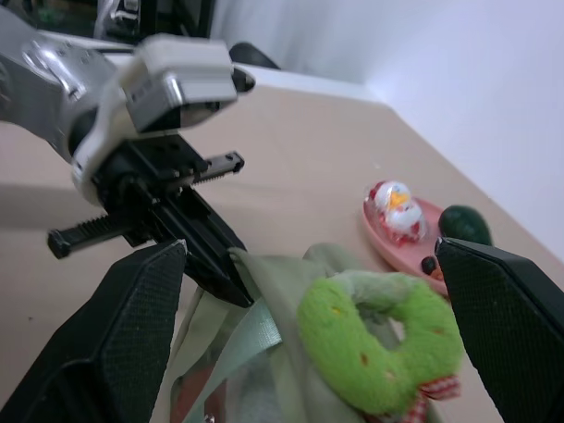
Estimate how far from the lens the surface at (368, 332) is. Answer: about 158 mm
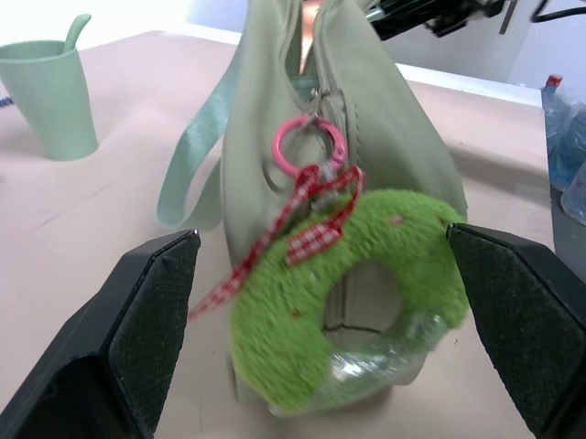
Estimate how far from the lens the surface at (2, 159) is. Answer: about 368 mm
